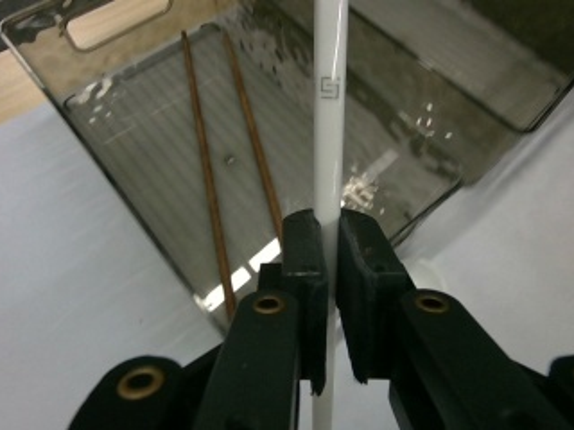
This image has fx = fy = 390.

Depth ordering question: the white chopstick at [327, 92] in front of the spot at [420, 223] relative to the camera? Yes.
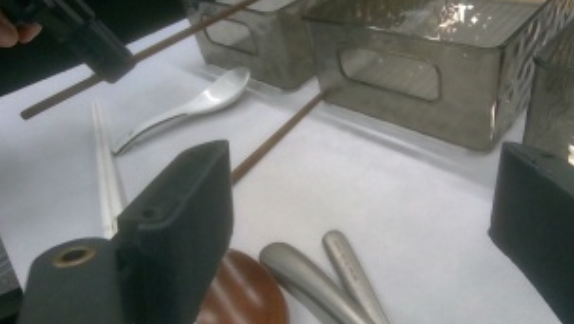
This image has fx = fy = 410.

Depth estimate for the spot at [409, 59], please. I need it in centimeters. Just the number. 27.1
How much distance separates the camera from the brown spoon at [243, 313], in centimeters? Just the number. 19.4
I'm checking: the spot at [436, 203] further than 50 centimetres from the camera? No.
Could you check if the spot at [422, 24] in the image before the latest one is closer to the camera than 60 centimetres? Yes.
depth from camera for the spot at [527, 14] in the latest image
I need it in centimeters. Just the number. 39.3
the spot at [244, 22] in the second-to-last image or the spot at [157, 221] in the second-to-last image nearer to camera spot at [157, 221] in the second-to-last image
